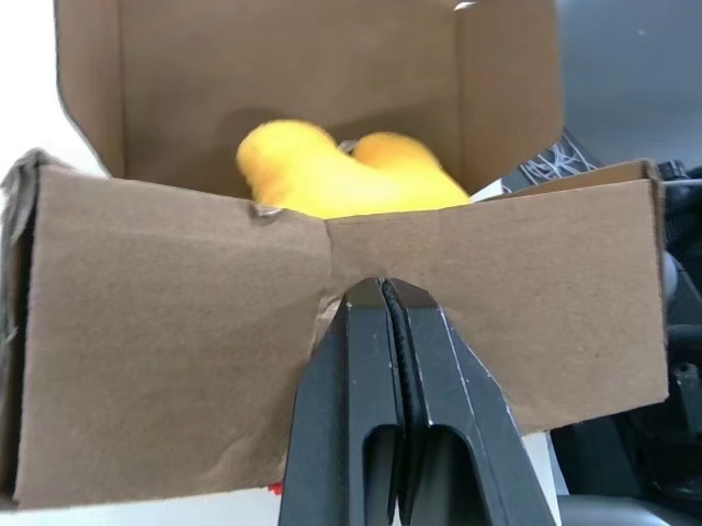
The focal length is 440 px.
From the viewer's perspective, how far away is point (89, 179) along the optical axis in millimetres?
79

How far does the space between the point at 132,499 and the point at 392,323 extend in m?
0.060

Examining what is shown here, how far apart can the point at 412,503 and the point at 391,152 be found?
0.582ft

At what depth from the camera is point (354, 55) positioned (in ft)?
0.861

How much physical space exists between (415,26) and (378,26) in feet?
0.073

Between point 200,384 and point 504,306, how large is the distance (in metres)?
0.072

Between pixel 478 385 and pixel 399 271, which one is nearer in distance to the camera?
pixel 478 385

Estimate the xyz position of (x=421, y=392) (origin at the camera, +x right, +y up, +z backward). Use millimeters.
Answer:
(10, -19, -63)

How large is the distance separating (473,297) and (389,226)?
0.088ft

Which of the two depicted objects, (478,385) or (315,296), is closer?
(478,385)

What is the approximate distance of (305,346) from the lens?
0.095 metres

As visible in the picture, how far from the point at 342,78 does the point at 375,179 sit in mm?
125

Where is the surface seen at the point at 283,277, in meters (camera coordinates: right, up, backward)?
(-0.014, -0.003, -0.093)

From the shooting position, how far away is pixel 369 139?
238 mm

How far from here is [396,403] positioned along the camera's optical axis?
0.203 ft

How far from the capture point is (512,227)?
0.107 metres

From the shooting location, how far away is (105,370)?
78 mm

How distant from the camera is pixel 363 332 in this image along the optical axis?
7.1 cm

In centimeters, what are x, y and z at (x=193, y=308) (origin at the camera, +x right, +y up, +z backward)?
(-3.1, -0.9, -8.5)

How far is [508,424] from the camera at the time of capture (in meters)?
0.061
